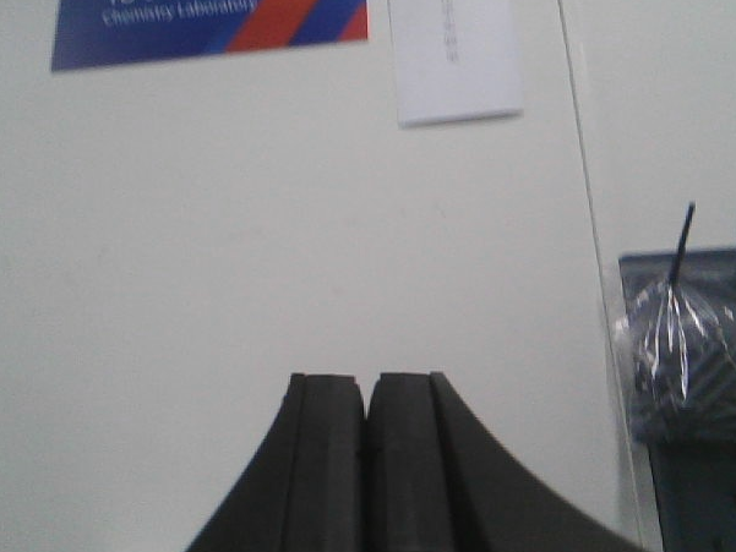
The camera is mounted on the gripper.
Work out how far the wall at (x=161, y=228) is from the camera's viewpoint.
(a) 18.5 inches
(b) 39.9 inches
b
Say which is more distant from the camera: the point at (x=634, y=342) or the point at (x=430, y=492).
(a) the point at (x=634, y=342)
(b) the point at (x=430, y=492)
a
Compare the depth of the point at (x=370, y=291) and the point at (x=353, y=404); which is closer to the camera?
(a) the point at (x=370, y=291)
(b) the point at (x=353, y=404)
b
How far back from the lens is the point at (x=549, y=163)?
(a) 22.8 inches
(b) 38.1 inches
b
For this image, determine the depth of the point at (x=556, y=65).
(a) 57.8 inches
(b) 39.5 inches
b
